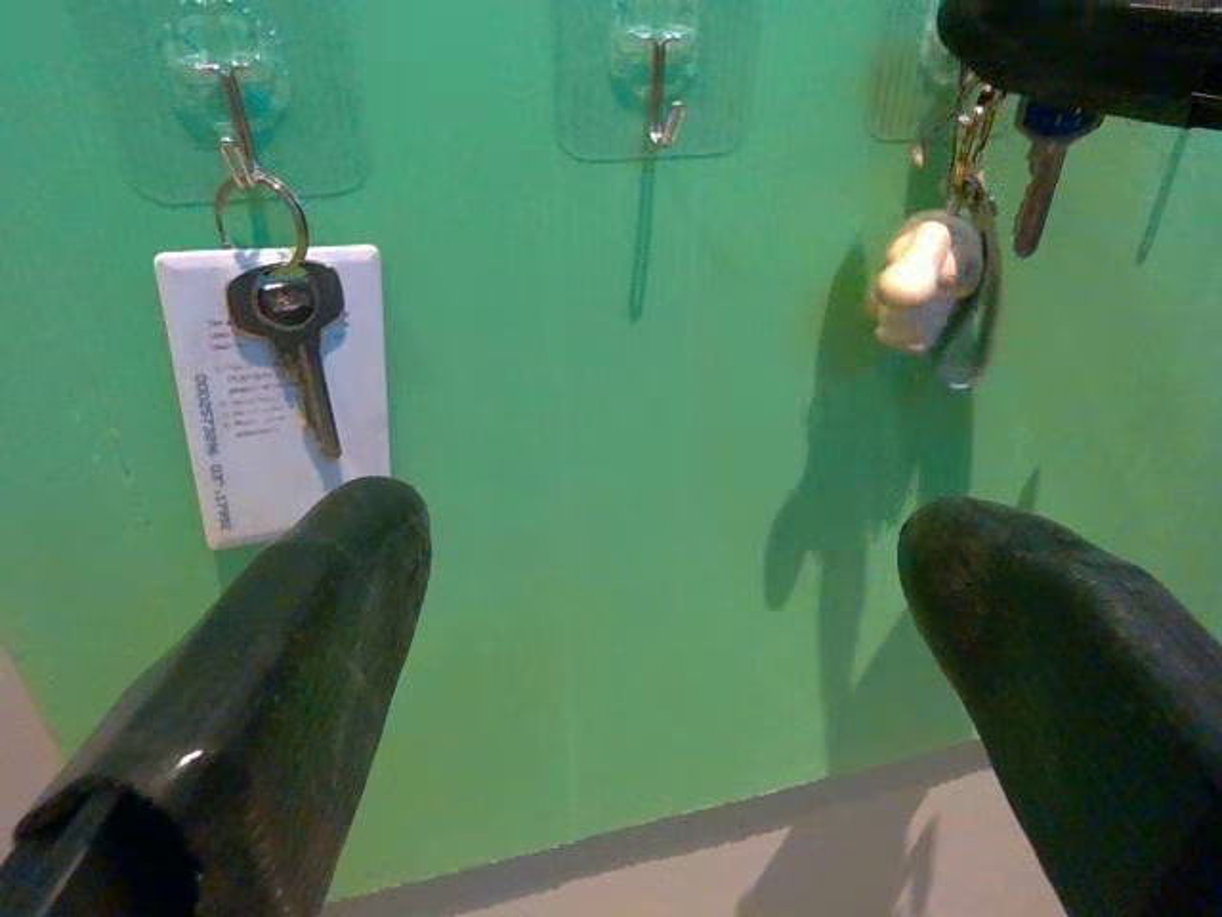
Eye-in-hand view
Right or left: which way would the white tag need to move to be horizontally centred in the frame?
Answer:
right
Tell me whether the small cream-coloured charm is left or right of the white tag in the image.
Answer:
right
Which direction on screen, down or up, brings the white tag to the small cream-coloured charm?
Answer:
up
